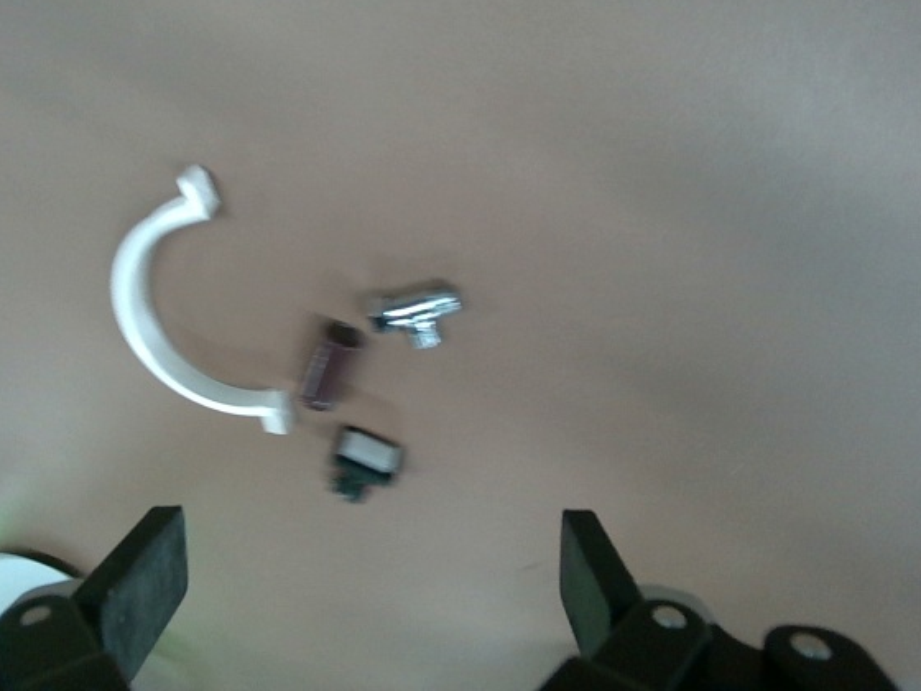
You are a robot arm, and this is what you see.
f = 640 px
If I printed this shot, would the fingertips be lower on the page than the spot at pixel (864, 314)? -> yes
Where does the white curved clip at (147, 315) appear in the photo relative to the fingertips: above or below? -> above
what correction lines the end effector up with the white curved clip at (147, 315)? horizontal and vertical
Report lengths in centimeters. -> left by 18.5, up by 2.7
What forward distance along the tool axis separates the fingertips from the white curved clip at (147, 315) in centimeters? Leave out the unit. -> 30.4
